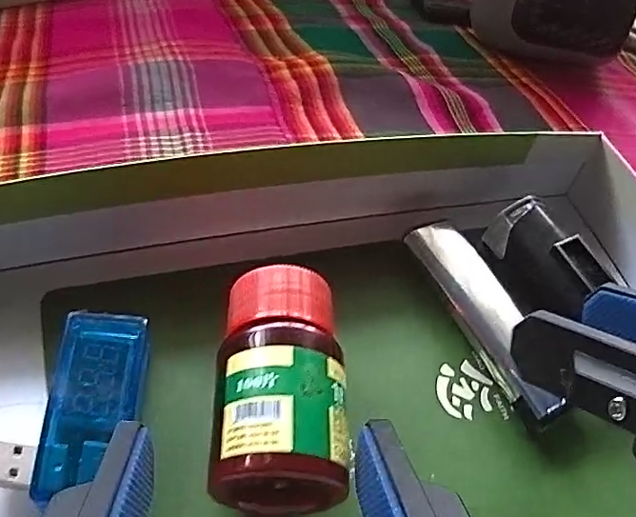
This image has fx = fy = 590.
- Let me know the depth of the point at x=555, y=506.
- 14.9 centimeters
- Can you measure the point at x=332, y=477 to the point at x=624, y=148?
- 26.6 centimeters
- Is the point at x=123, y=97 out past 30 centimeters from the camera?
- No
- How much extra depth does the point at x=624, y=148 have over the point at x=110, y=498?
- 20.8 centimeters
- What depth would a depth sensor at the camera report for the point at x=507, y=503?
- 14.7 centimeters
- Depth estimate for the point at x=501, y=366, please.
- 16.8 centimeters
